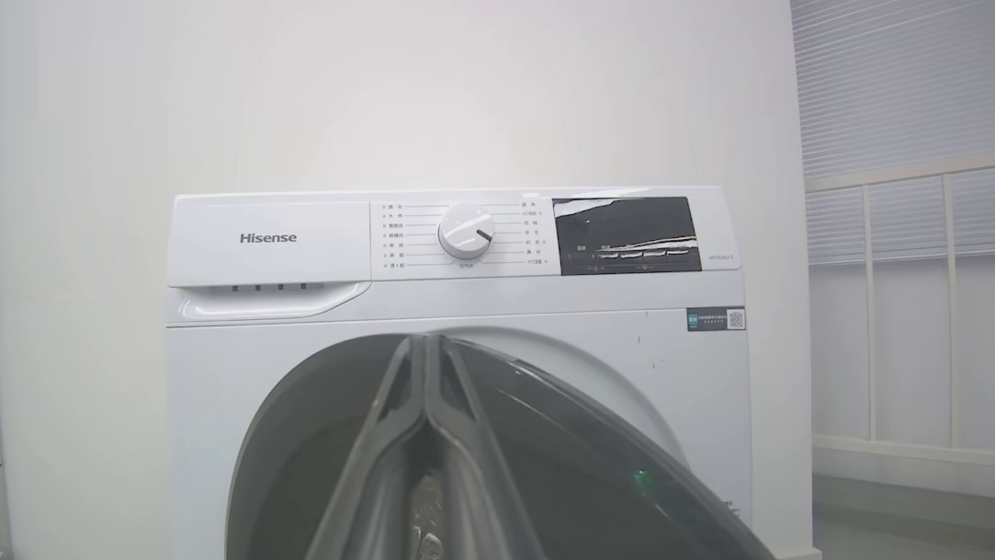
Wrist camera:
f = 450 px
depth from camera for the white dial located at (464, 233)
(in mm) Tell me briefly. 443 millimeters.
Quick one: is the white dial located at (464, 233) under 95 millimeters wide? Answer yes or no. yes
